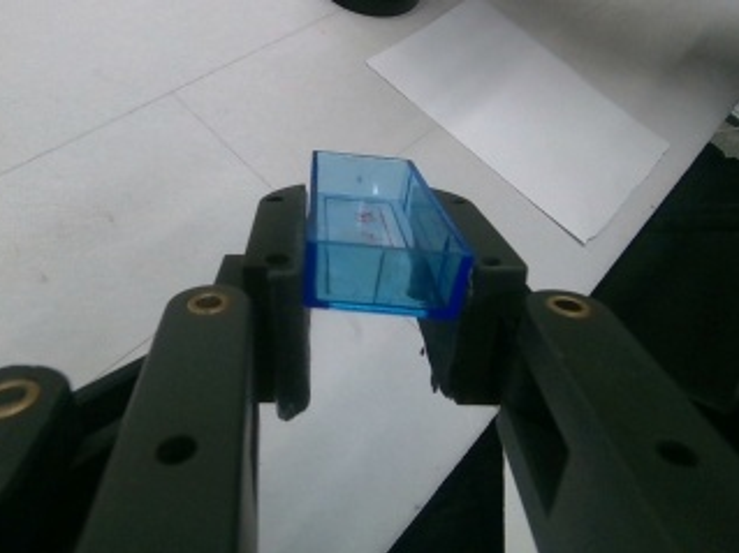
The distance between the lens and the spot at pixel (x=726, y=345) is 9.6 in.
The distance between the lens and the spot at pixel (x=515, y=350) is 3.5 in.
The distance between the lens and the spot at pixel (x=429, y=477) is 7.0 in.
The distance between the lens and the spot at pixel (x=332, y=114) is 9.7 in.
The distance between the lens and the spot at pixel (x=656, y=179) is 11.2 in.
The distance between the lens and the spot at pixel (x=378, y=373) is 7.5 in.
